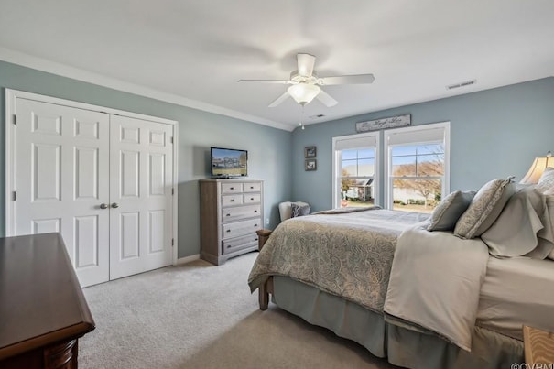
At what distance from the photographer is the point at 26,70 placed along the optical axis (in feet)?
8.16

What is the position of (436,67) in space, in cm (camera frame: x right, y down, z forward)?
(176, -130, 271)

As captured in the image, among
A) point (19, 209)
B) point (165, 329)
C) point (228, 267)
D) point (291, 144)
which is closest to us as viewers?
point (165, 329)

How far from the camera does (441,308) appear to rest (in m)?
1.31

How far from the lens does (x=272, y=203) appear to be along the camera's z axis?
5211 millimetres

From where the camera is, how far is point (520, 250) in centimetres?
131

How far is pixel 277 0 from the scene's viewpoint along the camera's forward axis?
1694 mm

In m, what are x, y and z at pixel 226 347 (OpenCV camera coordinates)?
(-0.38, 1.22, 1.82)

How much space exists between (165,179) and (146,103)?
42.0 inches

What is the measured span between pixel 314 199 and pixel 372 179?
128cm

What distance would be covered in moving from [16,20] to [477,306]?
3.70 meters

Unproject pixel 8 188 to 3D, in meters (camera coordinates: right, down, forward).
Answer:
(-2.66, 0.04, 2.40)

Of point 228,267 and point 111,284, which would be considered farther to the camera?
point 228,267

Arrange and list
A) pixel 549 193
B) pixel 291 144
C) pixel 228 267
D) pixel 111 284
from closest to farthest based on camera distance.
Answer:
pixel 549 193 < pixel 111 284 < pixel 228 267 < pixel 291 144

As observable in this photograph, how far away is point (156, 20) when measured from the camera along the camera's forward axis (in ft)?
6.28

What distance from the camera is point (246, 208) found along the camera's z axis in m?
4.07

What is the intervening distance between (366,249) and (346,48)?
5.96 feet

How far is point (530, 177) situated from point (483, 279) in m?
2.18

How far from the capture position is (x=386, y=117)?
13.9 feet

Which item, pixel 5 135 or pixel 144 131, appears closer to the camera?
pixel 5 135

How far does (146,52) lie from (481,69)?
360cm

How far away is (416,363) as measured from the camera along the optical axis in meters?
1.49
